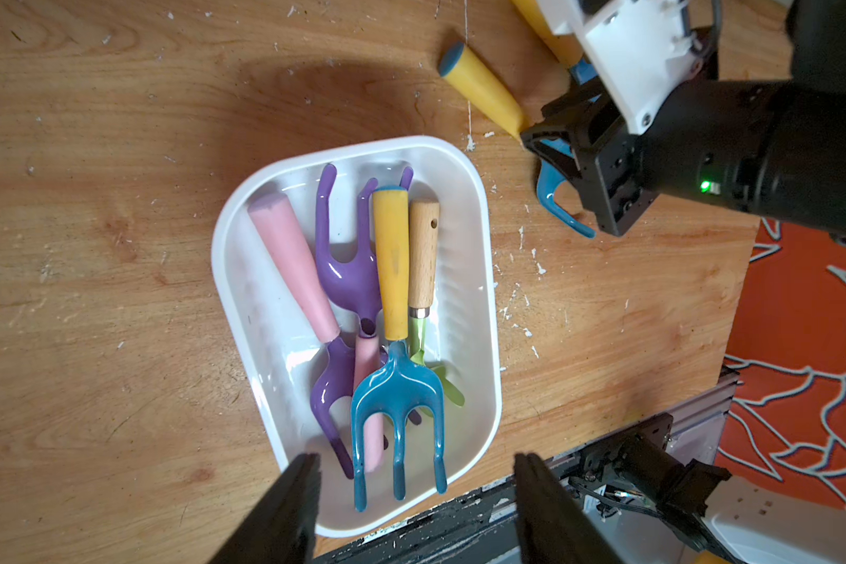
the wooden handle at column 425, row 209 left-right relation to gripper ... right
the white storage box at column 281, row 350 side relative to gripper (left/right) ... left
fingers to the wooden handle at column 425, row 209 forward along the gripper's pointing direction ... 187 millimeters
the white storage box camera distance ... 260 millimeters
the wooden handle at column 425, row 209 vertical displacement from fingertip boresight, wrist camera ... 7 millimeters up
